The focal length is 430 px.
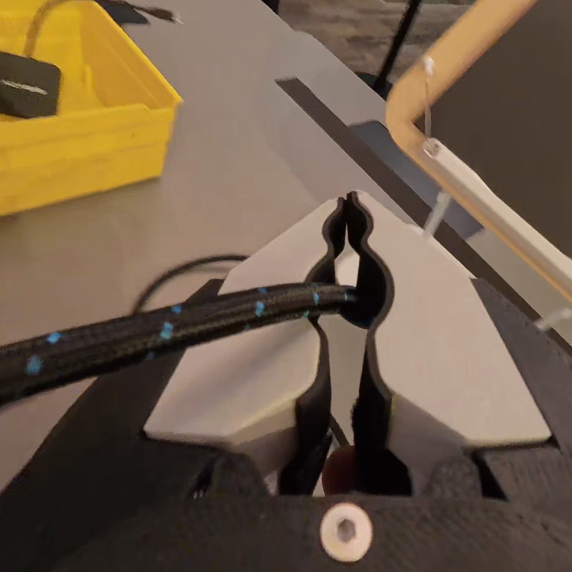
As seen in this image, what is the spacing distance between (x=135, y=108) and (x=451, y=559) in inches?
15.94

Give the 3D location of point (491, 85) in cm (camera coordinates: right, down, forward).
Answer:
(17.6, -17.2, 32.5)

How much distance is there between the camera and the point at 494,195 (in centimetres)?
30.4

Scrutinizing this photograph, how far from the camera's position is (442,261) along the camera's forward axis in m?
0.096

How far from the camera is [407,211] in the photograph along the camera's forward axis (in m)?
0.553

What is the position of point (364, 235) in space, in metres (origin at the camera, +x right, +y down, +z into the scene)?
(0.022, -0.014, 0.110)

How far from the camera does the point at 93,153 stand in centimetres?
39.9

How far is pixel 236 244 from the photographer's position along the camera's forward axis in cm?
45.6

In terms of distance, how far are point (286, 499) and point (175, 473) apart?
0.68 inches

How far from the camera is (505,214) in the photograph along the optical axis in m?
0.299

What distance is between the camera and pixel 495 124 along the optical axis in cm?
32.1

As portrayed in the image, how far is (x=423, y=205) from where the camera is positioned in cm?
57.1

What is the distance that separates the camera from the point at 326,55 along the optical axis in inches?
29.74

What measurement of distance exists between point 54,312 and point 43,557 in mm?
350

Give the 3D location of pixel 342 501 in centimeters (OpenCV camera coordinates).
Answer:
(0.7, 2.6, 5.5)
